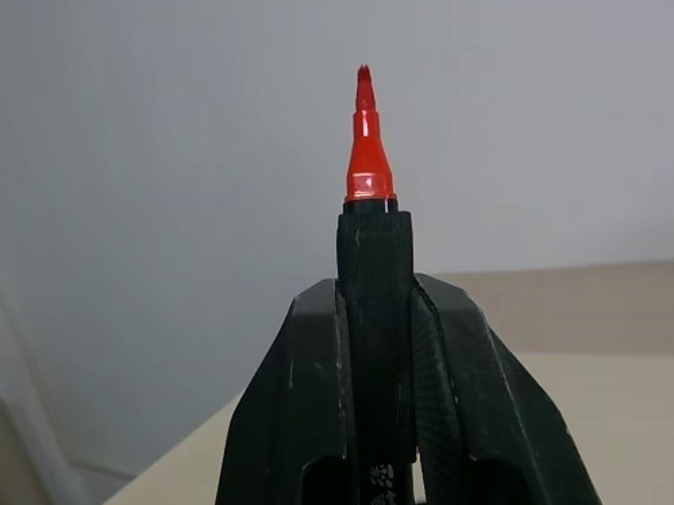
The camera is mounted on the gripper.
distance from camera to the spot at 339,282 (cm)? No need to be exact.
The distance between the lens and the spot at 339,282 is 9 centimetres.
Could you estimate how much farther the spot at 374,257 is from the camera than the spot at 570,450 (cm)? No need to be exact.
The depth of the spot at 374,257 exceeds that of the spot at 570,450 by 3 centimetres.
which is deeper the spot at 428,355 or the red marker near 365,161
Of the spot at 428,355 and the red marker near 365,161, the one sitting further away is the red marker near 365,161.
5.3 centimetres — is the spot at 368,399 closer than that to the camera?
No.
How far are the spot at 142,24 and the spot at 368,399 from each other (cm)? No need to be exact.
Going straight from the spot at 142,24 to the spot at 368,399 covers 82 centimetres.
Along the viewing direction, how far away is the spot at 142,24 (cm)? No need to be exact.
The distance from the camera to the spot at 142,24 is 77 centimetres.
